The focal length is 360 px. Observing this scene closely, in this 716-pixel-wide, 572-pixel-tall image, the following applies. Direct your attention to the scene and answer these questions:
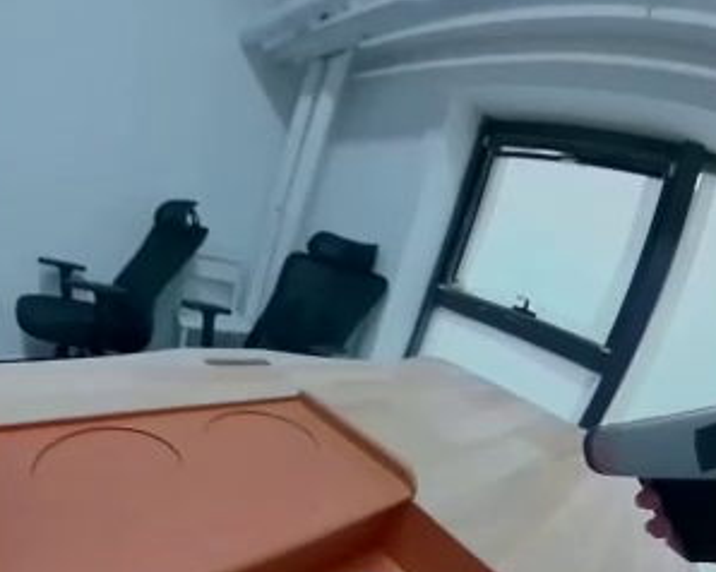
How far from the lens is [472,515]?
312 mm

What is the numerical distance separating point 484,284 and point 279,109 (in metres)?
1.567

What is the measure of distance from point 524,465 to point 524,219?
4.497 ft

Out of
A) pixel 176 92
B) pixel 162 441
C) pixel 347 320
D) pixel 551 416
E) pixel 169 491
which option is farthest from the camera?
pixel 176 92

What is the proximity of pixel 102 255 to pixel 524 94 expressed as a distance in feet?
6.743

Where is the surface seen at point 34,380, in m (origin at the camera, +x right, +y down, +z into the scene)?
(-0.371, 0.083, 0.322)

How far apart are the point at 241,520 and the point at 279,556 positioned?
2.8 centimetres

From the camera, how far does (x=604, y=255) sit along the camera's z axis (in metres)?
1.362

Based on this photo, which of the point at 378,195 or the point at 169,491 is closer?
the point at 169,491

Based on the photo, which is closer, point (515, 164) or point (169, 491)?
point (169, 491)

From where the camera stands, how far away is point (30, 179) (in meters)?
1.392

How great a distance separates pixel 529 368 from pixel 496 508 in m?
1.272

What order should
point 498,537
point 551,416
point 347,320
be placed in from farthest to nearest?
point 347,320 > point 551,416 > point 498,537

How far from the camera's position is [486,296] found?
1.695 metres

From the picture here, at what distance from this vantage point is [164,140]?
5.936 ft

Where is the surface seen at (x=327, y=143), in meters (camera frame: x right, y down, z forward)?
(-0.164, -0.829, 2.156)

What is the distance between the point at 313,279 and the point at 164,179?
999mm

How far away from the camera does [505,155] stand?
169.5cm

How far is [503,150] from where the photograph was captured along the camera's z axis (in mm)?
1699

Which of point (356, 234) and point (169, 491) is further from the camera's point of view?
point (356, 234)

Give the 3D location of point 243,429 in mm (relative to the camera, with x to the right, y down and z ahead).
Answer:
(-82, 99, 237)

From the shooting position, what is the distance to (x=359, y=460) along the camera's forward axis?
237 mm

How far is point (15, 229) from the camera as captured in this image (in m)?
1.377
